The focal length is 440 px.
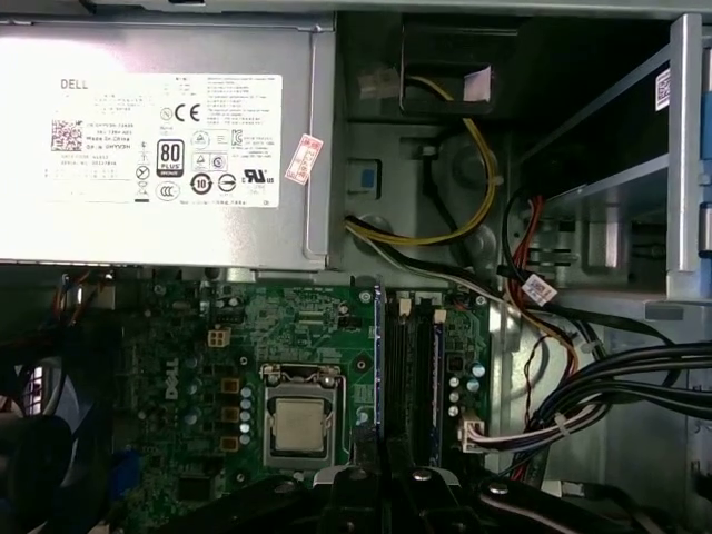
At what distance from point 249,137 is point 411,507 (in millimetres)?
113

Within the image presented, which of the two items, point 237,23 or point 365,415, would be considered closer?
point 237,23

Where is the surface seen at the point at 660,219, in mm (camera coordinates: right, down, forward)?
(185, -31, 264)

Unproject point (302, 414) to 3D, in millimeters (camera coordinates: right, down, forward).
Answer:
(-32, 89, 274)

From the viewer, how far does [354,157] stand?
0.952ft

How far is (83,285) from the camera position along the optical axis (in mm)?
237

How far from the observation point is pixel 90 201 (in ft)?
0.462

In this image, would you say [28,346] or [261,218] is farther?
[28,346]

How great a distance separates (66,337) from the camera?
0.202 m

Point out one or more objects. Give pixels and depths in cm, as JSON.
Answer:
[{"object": "processor socket", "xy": [302, 423], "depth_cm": 27.4}, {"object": "power supply", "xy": [168, 146], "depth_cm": 14.0}, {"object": "board", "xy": [224, 323], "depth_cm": 27.7}]

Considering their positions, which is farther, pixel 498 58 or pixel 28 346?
pixel 28 346

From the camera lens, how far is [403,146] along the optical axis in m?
0.290

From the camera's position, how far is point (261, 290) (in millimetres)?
281

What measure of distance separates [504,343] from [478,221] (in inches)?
3.45

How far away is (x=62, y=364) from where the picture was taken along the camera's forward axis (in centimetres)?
20.0

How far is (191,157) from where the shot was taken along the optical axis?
5.49 inches
